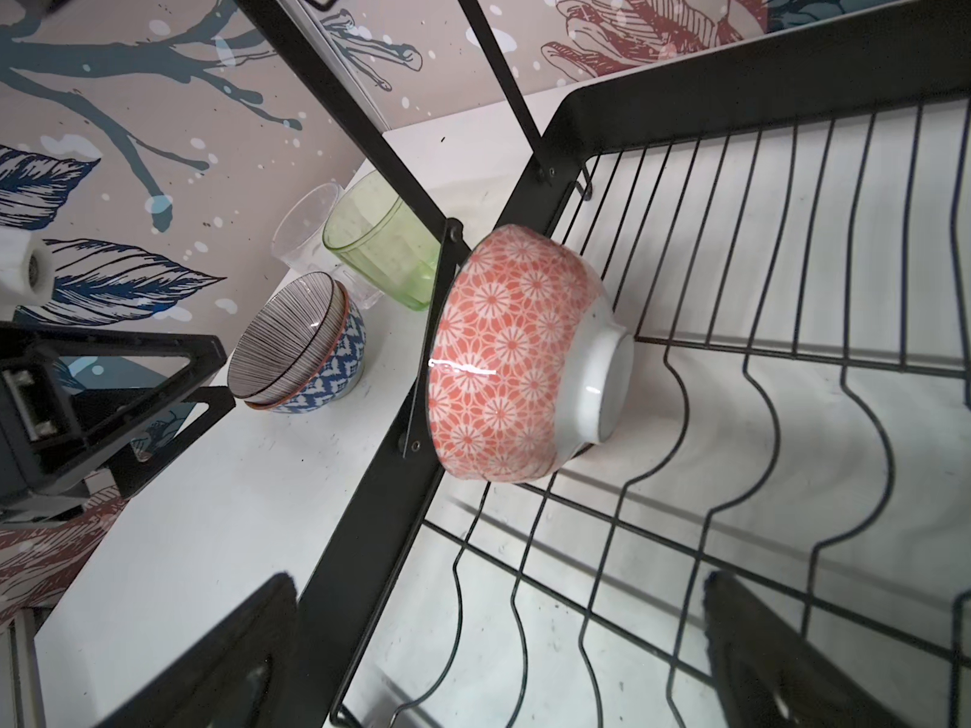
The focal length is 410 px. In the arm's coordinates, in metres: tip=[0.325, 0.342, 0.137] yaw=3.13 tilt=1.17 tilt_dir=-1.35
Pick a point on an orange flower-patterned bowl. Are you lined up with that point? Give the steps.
Orange flower-patterned bowl: at (533, 350)
Going straight down, the gripper lands at: (618, 631)
Error right in the picture ≈ 0.006 m (measured parallel to the ground, though from here the point appears left of the landing spot)
Error up in the picture ≈ 0.075 m
Picture right, in the arm's axes = (cos(yaw), sin(yaw)) = (cos(3.13), sin(3.13)) = (-1.000, 0.012)
Picture up, in the arm's axes = (-sin(yaw), cos(yaw)) = (-0.012, -1.000)
Move = error right × picture right + error up × picture up = 0.006 × (-1.000, 0.012) + 0.075 × (-0.012, -1.000) = (-0.007, -0.075) m
New position = tip + move = (0.325, 0.342) + (-0.007, -0.075) = (0.318, 0.267) m
Length of the move = √((-0.007)² + (-0.075)²) = 0.075 m
Lined up (within 0.02 m)? 0.075 ≥ 0.02, so no
